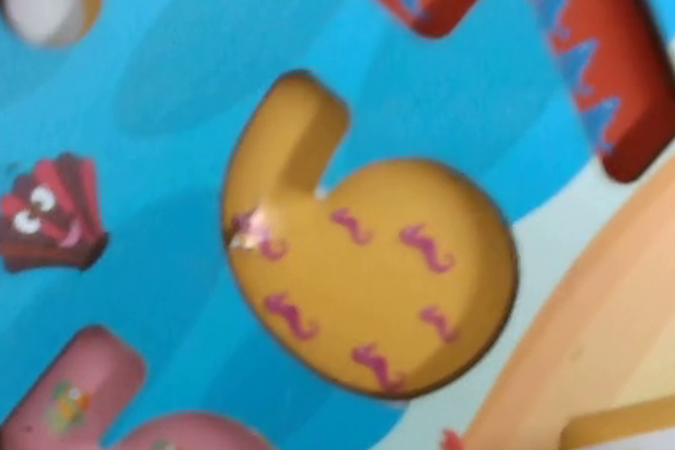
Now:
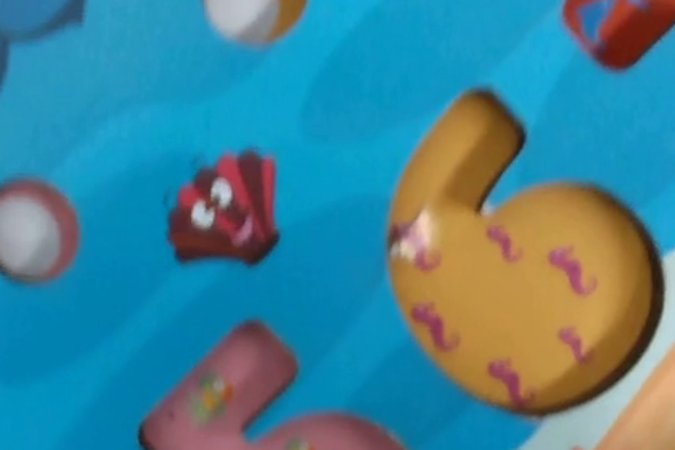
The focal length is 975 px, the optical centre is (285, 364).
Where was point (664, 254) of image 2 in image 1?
[514, 222]
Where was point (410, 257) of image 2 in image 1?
[255, 248]
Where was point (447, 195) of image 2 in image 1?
[284, 181]
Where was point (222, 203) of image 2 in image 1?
[45, 209]
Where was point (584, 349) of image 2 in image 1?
[449, 327]
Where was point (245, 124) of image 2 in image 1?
[59, 124]
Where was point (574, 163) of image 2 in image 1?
[409, 133]
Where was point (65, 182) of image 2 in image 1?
out of view
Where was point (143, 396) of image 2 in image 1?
out of view
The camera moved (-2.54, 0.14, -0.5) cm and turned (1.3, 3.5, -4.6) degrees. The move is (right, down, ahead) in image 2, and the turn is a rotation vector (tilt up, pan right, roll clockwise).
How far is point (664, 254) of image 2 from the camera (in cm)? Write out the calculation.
Same point in image 1: (514, 222)
Lens distortion: small
With the camera's turn undone = (514, 222) rotated by (-1.3, -3.5, 4.6) degrees = (461, 262)
Parallax in x = 461 - 664 = -203 px
Pixels from centre = 461 - 285 = 176 px
Depth = (focal length · move right - pixels from centre · move ahead) / parallax = (975 · (-2.54) - 176 · (-0.5)) / (-203) = (-2476.5 - (-88)) / (-203) = -2388.5 / (-203) = 11.8 cm
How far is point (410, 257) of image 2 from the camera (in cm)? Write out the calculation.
Same point in image 1: (255, 248)
Lens distortion: small
With the camera's turn undone = (255, 248) rotated by (-1.3, -3.5, 4.6) degrees = (204, 266)
Parallax in x = 204 - 410 = -206 px
Pixels from centre = 204 - 285 = -81 px
Depth = (focal length · move right - pixels from centre · move ahead) / parallax = (975 · (-2.54) - (-81) · (-0.5)) / (-206) = (-2476.5 - 40.5) / (-206) = -2517 / (-206) = 12.2 cm
